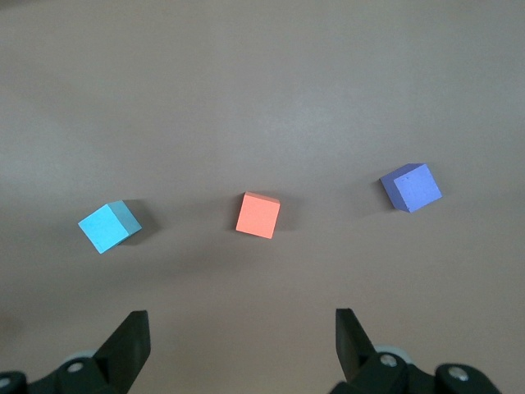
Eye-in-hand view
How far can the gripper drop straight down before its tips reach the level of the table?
The drop is 40.2 cm.

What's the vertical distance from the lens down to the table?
It's 55.8 cm up.

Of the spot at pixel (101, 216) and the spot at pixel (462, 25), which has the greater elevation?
The spot at pixel (101, 216) is higher.

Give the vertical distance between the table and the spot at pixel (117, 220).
Its height is 6.4 cm.

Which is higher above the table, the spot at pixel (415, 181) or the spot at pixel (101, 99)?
It's the spot at pixel (415, 181).

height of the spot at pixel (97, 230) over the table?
It's 6.3 cm up.

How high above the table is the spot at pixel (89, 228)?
It's 6.3 cm up.

